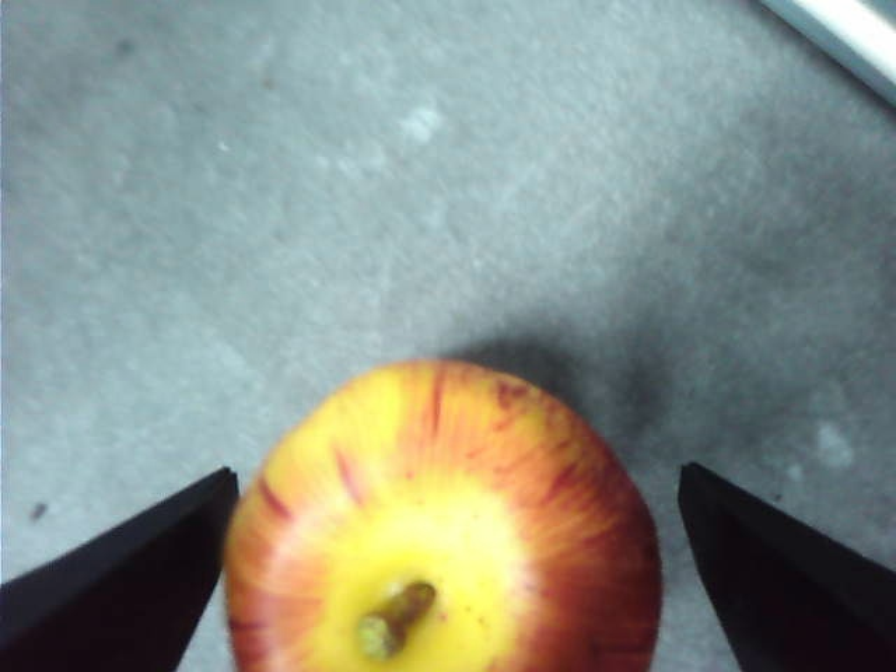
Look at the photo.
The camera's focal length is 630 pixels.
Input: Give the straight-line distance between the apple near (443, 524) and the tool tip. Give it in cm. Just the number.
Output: 3.7
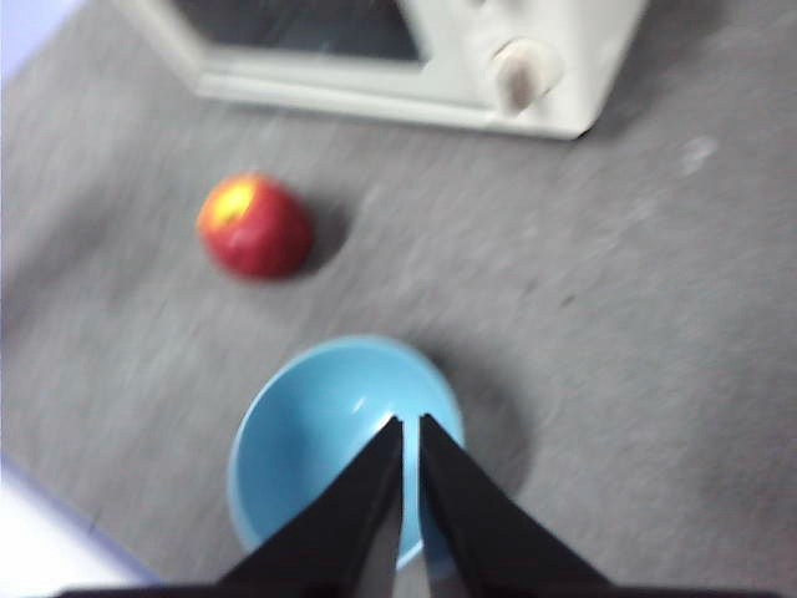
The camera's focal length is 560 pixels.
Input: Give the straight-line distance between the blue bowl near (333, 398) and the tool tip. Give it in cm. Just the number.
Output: 20.4
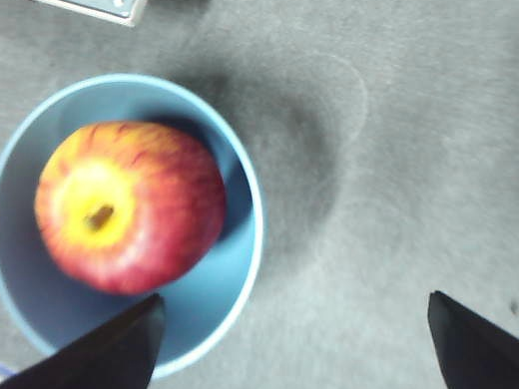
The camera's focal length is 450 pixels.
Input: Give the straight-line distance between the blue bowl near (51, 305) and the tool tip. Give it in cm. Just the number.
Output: 13.0
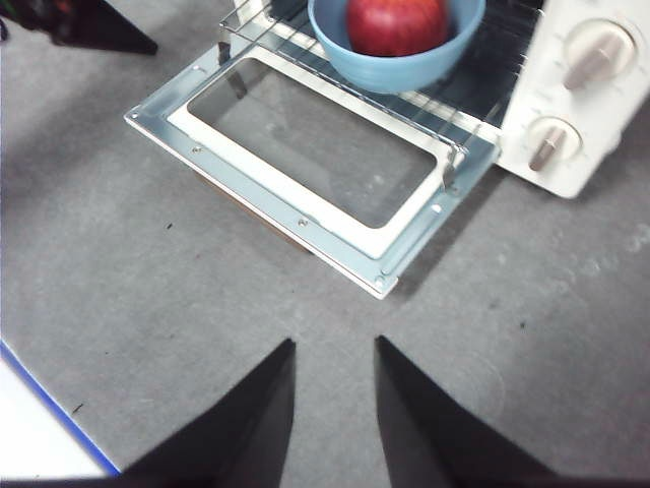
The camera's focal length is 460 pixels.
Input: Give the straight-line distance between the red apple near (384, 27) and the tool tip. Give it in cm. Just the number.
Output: 26.7
